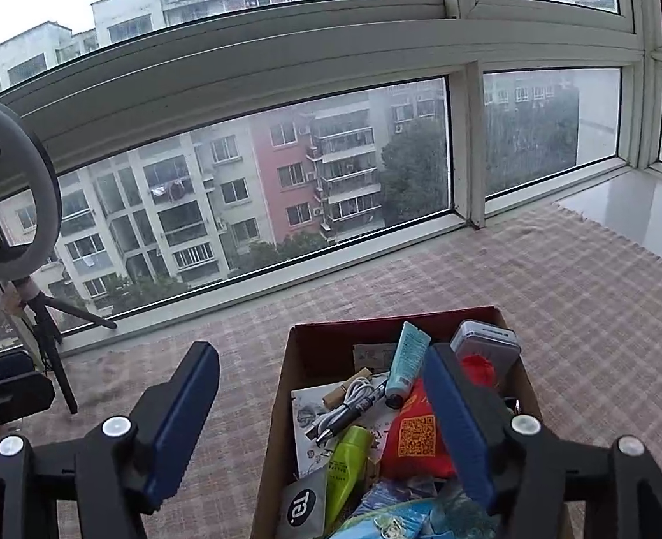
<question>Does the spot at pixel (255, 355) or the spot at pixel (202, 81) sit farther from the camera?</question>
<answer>the spot at pixel (255, 355)</answer>
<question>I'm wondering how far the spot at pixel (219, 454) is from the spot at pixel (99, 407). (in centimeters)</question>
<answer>approximately 22.6 cm</answer>
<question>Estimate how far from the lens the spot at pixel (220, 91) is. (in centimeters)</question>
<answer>approximately 47.5 cm</answer>
